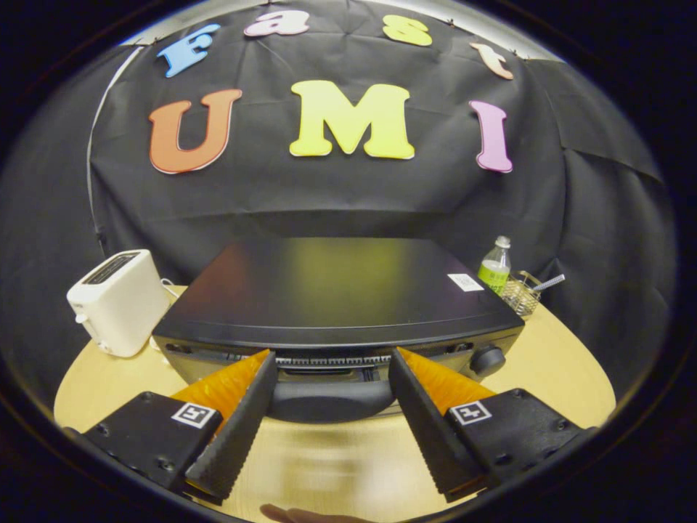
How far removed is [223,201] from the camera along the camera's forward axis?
556mm

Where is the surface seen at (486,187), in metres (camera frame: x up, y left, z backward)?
(0.274, -0.442, -0.630)

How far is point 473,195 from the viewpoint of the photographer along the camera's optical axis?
63.6 centimetres

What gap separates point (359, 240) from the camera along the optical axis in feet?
1.107

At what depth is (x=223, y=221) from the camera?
0.573m

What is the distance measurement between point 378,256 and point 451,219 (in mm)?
477

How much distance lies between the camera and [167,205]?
0.526 m

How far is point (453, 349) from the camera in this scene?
6.28 inches

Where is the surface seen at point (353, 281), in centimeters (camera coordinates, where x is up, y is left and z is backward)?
(-2.1, -0.5, -22.3)

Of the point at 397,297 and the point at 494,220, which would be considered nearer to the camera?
the point at 397,297

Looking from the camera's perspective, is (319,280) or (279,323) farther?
(319,280)

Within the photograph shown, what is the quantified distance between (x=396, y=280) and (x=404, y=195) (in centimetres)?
45.8

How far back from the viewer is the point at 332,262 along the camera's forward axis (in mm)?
262

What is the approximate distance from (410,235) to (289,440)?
61.0 centimetres

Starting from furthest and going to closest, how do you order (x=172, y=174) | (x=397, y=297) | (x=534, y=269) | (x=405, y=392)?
(x=534, y=269), (x=172, y=174), (x=397, y=297), (x=405, y=392)

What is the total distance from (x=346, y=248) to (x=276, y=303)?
0.147m

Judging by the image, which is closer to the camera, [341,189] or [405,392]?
[405,392]

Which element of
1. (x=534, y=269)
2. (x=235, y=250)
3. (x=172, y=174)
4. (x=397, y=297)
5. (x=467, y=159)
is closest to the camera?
(x=397, y=297)

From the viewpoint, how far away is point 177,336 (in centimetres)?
13.0

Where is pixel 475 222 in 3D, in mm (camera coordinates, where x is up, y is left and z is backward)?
(143, -401, -668)

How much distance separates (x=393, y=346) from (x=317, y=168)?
55.0 cm

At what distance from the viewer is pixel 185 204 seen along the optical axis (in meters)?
0.537

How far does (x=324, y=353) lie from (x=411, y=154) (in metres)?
0.630
